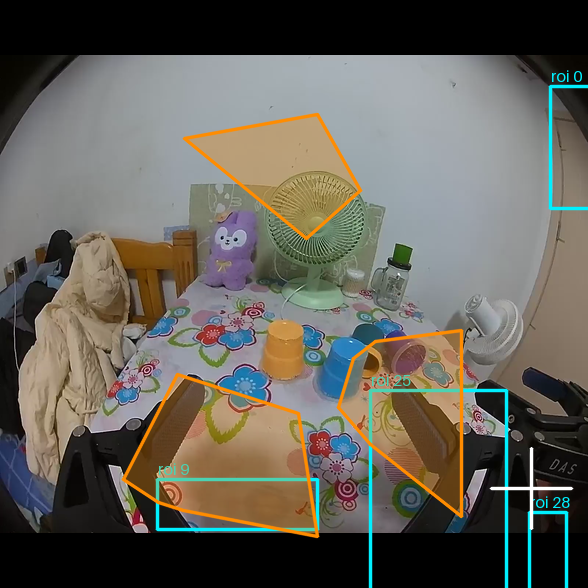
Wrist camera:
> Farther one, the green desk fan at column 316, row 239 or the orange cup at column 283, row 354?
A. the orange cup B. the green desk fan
B
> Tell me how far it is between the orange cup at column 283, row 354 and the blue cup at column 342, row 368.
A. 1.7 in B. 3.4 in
B
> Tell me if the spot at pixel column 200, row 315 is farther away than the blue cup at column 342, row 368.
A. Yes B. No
A
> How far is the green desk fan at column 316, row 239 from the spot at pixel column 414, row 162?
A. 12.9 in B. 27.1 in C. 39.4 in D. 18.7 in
D
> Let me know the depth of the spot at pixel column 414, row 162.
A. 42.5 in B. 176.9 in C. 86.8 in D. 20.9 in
D
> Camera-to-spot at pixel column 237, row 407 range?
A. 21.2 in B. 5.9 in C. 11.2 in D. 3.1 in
C
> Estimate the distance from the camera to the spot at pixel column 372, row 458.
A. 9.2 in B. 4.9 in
A
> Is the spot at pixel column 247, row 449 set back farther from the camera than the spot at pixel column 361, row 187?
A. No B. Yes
A
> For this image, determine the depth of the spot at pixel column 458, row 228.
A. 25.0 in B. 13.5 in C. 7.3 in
A
